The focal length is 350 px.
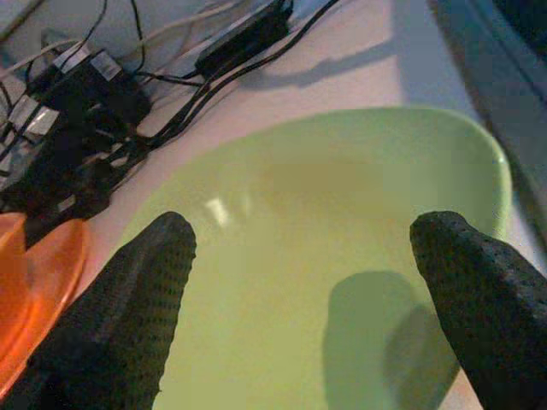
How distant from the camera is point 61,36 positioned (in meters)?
0.54

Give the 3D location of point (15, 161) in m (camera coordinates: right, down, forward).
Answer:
(-0.425, -0.076, 0.560)

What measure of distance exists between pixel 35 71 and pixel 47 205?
312 mm

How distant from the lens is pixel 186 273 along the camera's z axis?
0.09m

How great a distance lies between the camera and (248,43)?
0.43 metres

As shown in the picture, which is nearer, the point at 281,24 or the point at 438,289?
the point at 438,289

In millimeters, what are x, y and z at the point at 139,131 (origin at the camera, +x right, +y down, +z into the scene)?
(-196, -110, 497)

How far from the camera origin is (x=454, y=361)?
0.304ft

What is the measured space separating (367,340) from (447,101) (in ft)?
0.46

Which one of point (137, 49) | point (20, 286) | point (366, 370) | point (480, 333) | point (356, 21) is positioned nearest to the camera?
point (480, 333)

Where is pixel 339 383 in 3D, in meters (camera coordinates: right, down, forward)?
(0.021, 0.057, 0.111)

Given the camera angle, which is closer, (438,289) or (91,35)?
(438,289)

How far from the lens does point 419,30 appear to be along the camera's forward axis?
0.844 ft

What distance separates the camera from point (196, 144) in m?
0.35

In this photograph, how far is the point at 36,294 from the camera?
276mm

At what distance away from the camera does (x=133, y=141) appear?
394mm

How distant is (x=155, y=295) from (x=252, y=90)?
0.32 metres

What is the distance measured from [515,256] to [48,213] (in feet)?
1.33

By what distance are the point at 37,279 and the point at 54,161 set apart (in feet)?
0.45

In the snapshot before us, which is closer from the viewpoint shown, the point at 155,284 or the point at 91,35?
the point at 155,284

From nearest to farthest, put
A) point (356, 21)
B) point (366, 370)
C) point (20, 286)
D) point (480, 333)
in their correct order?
point (480, 333) < point (366, 370) < point (20, 286) < point (356, 21)

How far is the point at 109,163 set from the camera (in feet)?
1.29

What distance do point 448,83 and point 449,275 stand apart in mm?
157
